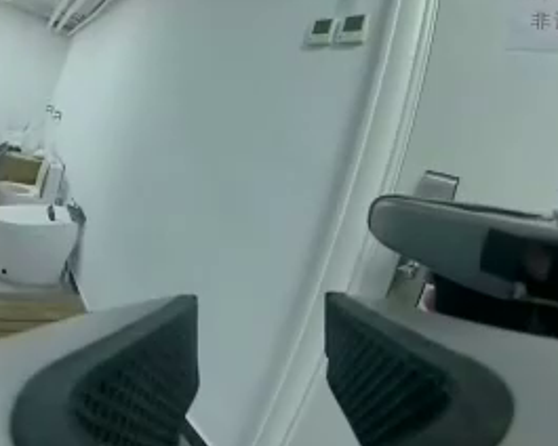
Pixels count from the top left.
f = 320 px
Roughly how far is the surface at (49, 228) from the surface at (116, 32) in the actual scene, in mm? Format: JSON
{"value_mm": 1800}
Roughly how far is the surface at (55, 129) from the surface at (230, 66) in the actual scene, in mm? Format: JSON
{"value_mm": 3842}
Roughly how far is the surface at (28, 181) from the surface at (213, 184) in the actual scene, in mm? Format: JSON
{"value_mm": 2499}
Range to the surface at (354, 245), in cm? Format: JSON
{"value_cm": 73.3}
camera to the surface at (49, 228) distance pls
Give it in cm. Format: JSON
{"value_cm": 192.8}
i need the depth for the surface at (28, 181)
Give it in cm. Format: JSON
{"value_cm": 247.6}
